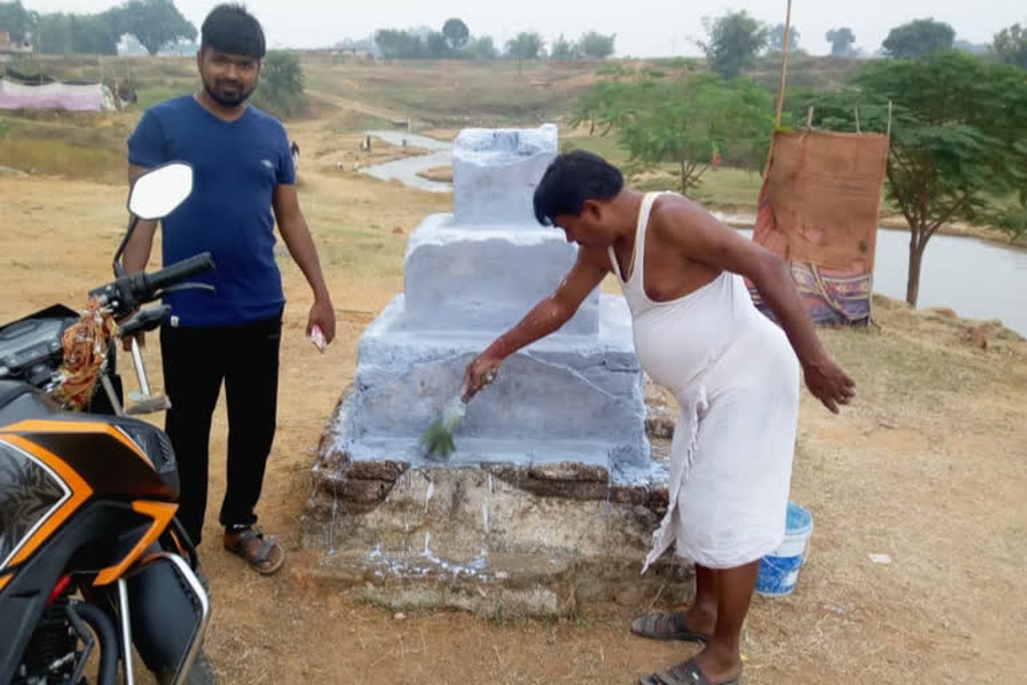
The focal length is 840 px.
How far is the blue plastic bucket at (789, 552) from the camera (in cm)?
308.4
